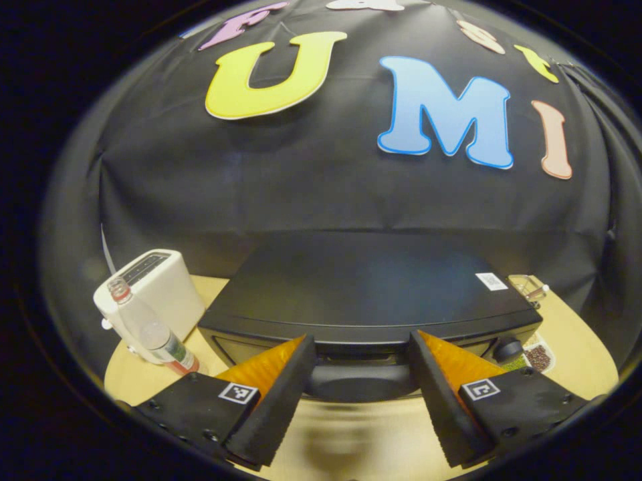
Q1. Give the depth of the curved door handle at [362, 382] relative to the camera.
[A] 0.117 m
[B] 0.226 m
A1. A

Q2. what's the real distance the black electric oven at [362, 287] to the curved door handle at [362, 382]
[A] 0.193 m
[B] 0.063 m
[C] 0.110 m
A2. C

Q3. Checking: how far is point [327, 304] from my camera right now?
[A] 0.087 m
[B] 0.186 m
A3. B

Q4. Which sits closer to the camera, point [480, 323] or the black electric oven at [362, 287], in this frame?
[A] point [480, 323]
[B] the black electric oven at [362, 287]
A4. A

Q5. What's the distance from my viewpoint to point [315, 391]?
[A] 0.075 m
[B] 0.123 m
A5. B

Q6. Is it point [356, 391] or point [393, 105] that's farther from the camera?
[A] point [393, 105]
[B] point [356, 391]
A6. A

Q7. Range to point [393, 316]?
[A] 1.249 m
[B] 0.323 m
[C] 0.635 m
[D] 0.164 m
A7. D

